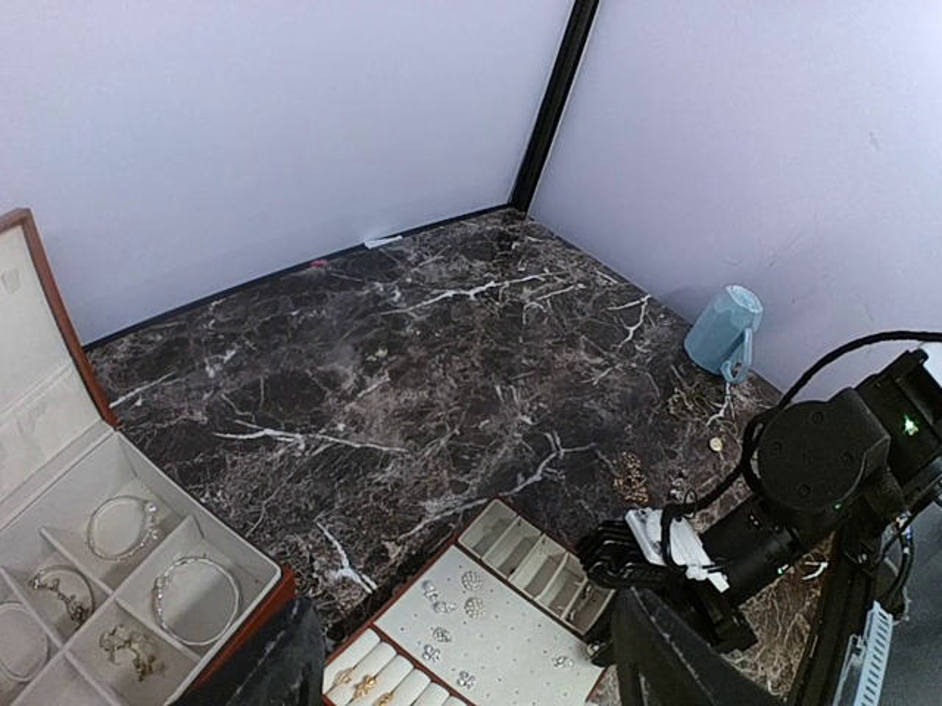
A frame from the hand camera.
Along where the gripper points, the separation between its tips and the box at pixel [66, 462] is 15.7 centimetres.
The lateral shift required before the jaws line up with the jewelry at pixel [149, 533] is 23.3 centimetres left.
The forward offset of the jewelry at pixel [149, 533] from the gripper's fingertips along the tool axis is 16.6 centimetres.
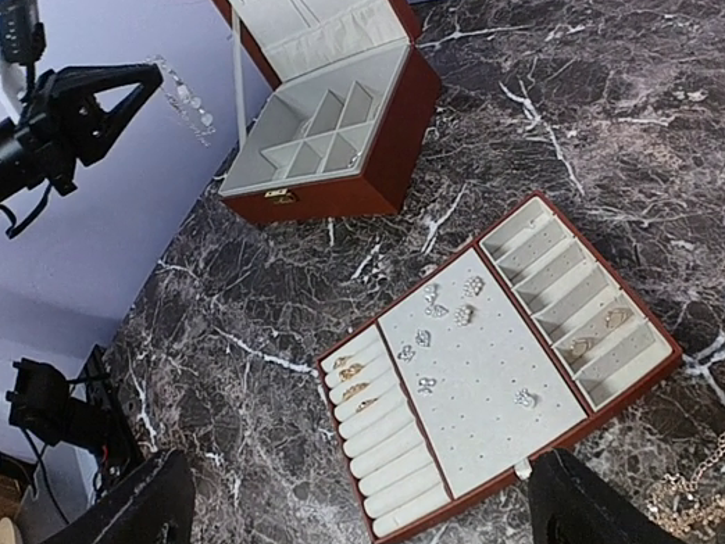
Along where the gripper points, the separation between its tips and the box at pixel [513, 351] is 15.1 centimetres.
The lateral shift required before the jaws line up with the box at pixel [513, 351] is 9.1 centimetres right.
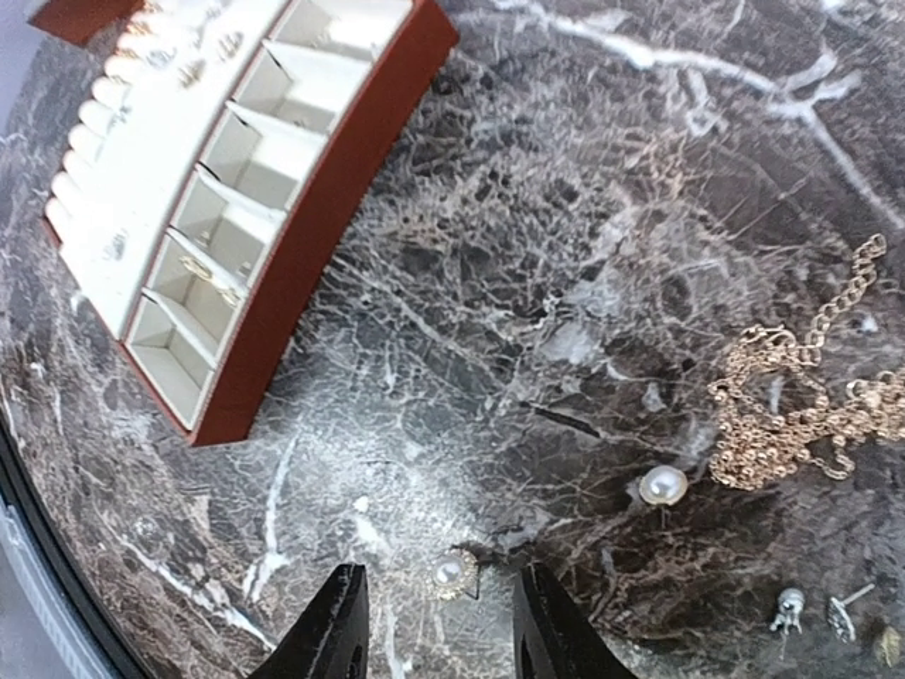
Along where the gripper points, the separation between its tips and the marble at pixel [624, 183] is 5.7 centimetres.
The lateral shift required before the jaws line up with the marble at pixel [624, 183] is 4.6 centimetres right.
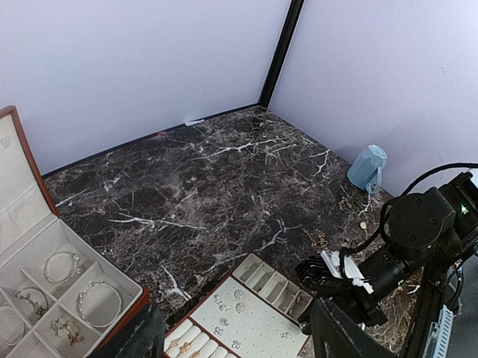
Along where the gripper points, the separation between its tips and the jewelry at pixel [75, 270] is 16.6 centimetres.
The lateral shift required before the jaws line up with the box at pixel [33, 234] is 27.8 centimetres left.
